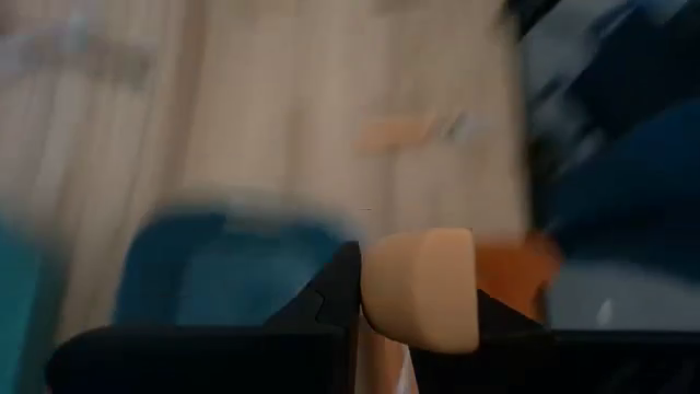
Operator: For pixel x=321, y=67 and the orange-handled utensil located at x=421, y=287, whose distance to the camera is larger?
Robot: pixel x=321, y=67
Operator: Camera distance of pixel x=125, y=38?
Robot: 41.6 cm
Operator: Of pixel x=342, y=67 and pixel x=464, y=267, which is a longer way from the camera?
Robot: pixel x=342, y=67
